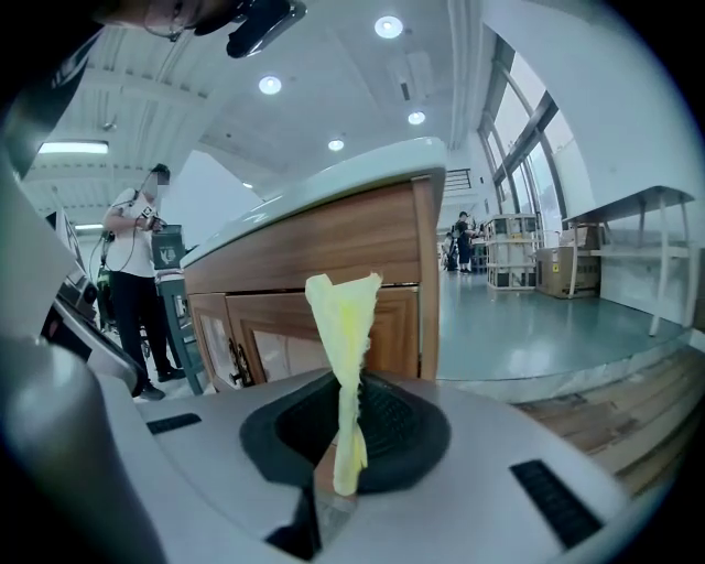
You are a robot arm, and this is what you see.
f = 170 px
<question>Does the spot at (390, 394) lie beyond 20 centimeters of the camera? (yes/no)</question>
<answer>No.</answer>
<question>please estimate depth for the cloth at (344, 364)</question>
<answer>Roughly 8.4 centimeters.</answer>
<question>Note to self: check how much farther the spot at (313, 331) is from the camera than the spot at (422, 295).</question>
<answer>Roughly 4.8 centimeters.</answer>
<question>Tell me by how much the spot at (362, 166) is farther from the camera than the spot at (371, 390).</question>
<answer>Roughly 2.8 centimeters.</answer>
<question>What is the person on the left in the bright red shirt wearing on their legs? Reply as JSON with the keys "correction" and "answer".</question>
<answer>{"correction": "The shirt is white, not bright red.", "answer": "black pants"}</answer>
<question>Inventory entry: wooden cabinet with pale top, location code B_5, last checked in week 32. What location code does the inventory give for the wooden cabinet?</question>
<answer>The cabinet's location code is B_5.</answer>
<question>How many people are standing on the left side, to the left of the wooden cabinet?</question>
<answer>Just one person</answer>
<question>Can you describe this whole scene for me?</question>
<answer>This is a wide fisheye view of a bright indoor space with a white ceiling, tall windows and a wooden cabinet with a pale top. A crumpled, soft-looking yellow piece stands out in front of the cabinet. People, boxes and a table can be seen further off.</answer>
